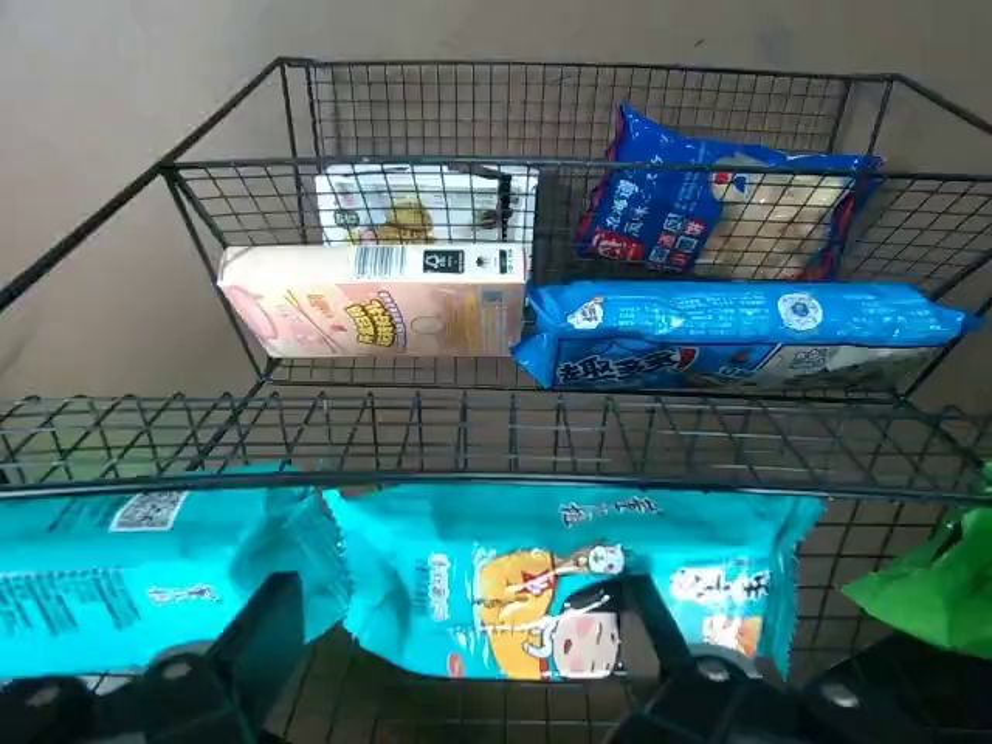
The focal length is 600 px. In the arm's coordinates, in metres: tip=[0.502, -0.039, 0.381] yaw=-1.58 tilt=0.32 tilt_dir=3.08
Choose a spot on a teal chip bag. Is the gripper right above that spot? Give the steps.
Teal chip bag: pixel (481, 580)
Where the gripper would land: (465, 584)
Error right in the picture ≈ 0.004 m
Error up in the picture ≈ 0.004 m
Picture right, in the arm's axes = (cos(yaw), sin(yaw)) = (cos(-1.58), sin(-1.58)) = (-0.009, -1.000)
Picture up, in the arm's axes = (-sin(yaw), cos(yaw)) = (1.000, -0.009)
Move = error right * picture right + error up * picture up = 0.004 * (-0.009, -1.000) + 0.004 * (1.000, -0.009) = (0.004, -0.004) m
Goal = tip + move = (0.502, -0.039) + (0.004, -0.004) = (0.506, -0.043) m
Distance to move = sqrt(0.004^2 + (-0.004)^2) = 0.006 m
Lined up (within 0.02 m)? 0.006 < 0.02, so yes
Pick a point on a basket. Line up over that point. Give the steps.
Basket: pixel (470, 115)
Where the gripper would land: (465, 584)
Error right in the picture ≈ -0.019 m
Error up in the picture ≈ 0.102 m
Picture right, in the arm's axes = (cos(yaw), sin(yaw)) = (cos(-1.58), sin(-1.58)) = (-0.009, -1.000)
Picture up, in the arm's axes = (-sin(yaw), cos(yaw)) = (1.000, -0.009)
Move = error right * picture right + error up * picture up = -0.019 * (-0.009, -1.000) + 0.102 * (1.000, -0.009) = (0.102, 0.018) m
Goal = tip + move = (0.502, -0.039) + (0.102, 0.018) = (0.604, -0.021) m
Distance to move = sqrt(0.102^2 + 0.018^2) = 0.104 m
Lined up before moving (within 0.02 m)? 0.104 >= 0.02, so no
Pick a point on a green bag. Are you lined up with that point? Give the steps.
Green bag: pixel (932, 592)
Where the gripper would land: (465, 584)
Error right in the picture ≈ 0.121 m
Error up in the picture ≈ -0.002 m
Picture right, in the arm's axes = (cos(yaw), sin(yaw)) = (cos(-1.58), sin(-1.58)) = (-0.009, -1.000)
Picture up, in the arm's axes = (-sin(yaw), cos(yaw)) = (1.000, -0.009)
Move = error right * picture right + error up * picture up = 0.121 * (-0.009, -1.000) + (-0.002) * (1.000, -0.009) = (-0.003, -0.121) m
Goal = tip + move = (0.502, -0.039) + (-0.003, -0.121) = (0.499, -0.160) m
Distance to move = sqrt((-0.003)^2 + (-0.121)^2) = 0.121 m
Lined up (within 0.02 m)? 0.121 >= 0.02, so no
